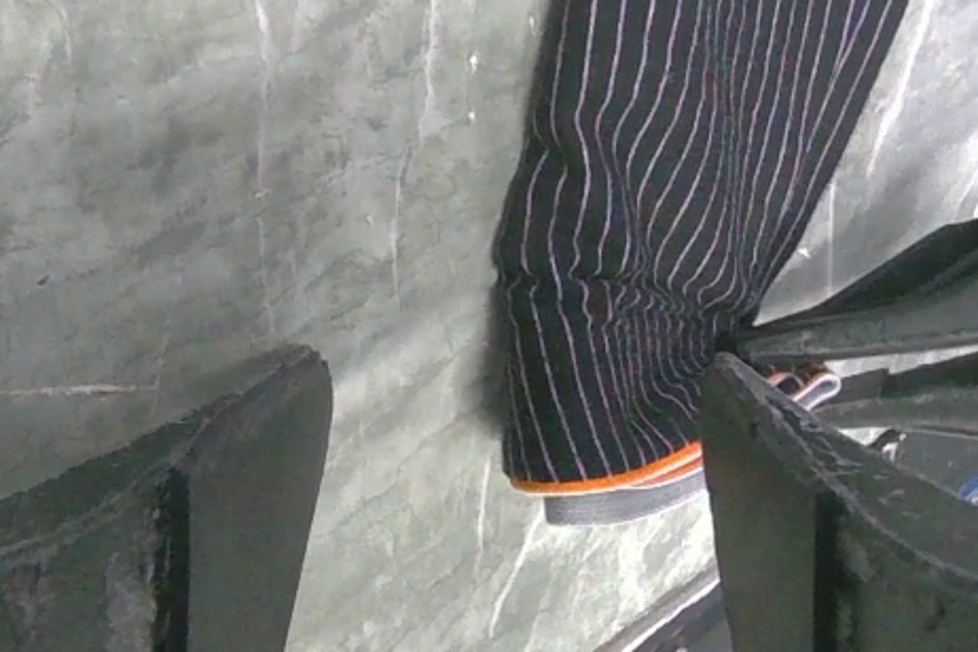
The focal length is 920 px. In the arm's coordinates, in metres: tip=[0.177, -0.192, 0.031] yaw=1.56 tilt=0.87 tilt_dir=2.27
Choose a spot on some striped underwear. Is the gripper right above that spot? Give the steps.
Striped underwear: at (712, 62)
Where the gripper would land: (426, 317)
Error right in the image ≈ 0.063 m
Error up in the image ≈ 0.042 m
Image right, in the arm's axes = (cos(yaw), sin(yaw)) = (cos(1.56), sin(1.56)) = (0.011, 1.000)
Image up, in the arm's axes = (-sin(yaw), cos(yaw)) = (-1.000, 0.011)
Move = error right * image right + error up * image up = 0.063 * (0.011, 1.000) + 0.042 * (-1.000, 0.011) = (-0.041, 0.063) m
Goal = tip + move = (0.177, -0.192) + (-0.041, 0.063) = (0.136, -0.129) m
Length of the move = sqrt((-0.041)^2 + 0.063^2) = 0.075 m
Lined up (within 0.02 m)? 0.075 >= 0.02, so no
